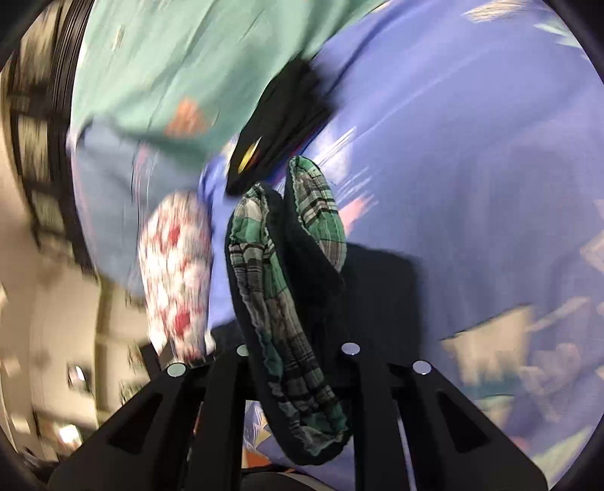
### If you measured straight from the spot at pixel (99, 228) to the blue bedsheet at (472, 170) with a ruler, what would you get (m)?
1.294

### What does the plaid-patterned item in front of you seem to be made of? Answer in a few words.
Woven fabric

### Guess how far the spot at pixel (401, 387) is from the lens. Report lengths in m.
0.066

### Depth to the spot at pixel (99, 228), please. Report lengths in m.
0.808

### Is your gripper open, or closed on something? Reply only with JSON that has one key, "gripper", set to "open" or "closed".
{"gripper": "closed"}

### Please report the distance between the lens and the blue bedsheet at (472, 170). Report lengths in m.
0.180

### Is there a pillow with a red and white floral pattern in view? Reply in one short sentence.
Yes, there is a red and white floral pillow on the left.

